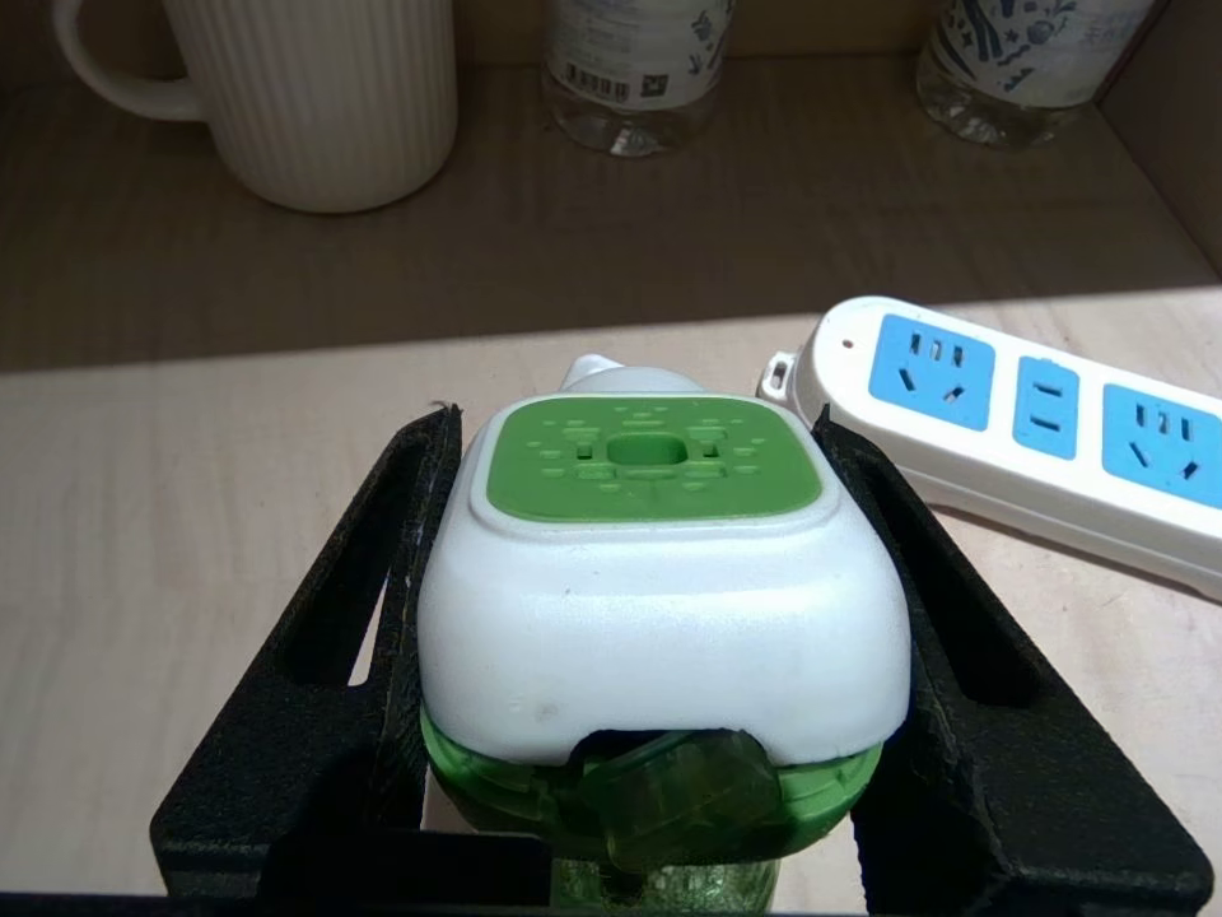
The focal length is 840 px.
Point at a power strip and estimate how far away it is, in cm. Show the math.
Location: (1083, 446)
Endpoints: (1055, 544), (1110, 368)
Size in the image = √((1110 - 1055)² + (544 - 368)²) = 184 px
Actual size ≈ 5.4 cm
Depth = focal length × actual size / size in the image = 840 × 5.4 / 184 = 24.7 cm
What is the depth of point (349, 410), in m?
0.256
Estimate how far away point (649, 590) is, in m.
0.074
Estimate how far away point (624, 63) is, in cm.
28.6
